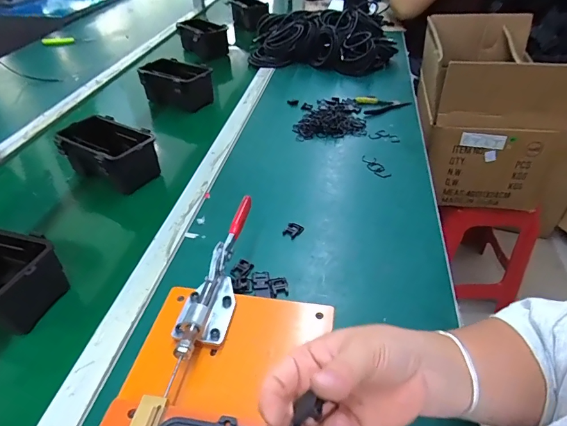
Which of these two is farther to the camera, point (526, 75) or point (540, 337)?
point (526, 75)

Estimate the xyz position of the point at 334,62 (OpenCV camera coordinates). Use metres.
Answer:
(0.159, -0.467, 1.239)

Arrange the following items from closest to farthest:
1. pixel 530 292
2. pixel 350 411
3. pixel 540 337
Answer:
pixel 350 411
pixel 540 337
pixel 530 292

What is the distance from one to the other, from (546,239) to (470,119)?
1.098 metres

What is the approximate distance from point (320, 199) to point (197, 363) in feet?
1.275

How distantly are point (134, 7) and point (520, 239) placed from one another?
2.099 m

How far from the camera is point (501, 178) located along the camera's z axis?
103.9 centimetres

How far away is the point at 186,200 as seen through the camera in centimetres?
69.2

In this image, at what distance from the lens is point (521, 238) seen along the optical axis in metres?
1.194

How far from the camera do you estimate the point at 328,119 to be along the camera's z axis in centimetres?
91.2

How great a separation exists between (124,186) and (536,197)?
1047 millimetres

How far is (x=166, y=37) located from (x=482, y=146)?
111.4 centimetres

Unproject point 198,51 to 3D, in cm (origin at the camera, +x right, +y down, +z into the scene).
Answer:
(-29.9, -56.5, 141.0)

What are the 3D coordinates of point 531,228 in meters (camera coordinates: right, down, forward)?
(0.747, 0.046, 1.158)

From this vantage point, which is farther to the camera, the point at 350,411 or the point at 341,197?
the point at 341,197

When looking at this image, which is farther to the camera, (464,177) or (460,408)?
(464,177)

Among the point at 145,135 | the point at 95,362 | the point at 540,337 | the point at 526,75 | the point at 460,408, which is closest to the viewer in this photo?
the point at 460,408

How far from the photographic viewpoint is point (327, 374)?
20.6 cm

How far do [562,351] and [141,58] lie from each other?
150.6cm

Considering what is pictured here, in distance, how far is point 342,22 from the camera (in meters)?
1.246

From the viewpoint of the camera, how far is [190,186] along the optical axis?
732mm

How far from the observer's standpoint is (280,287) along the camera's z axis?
0.521m

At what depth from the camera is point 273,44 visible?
126.2cm
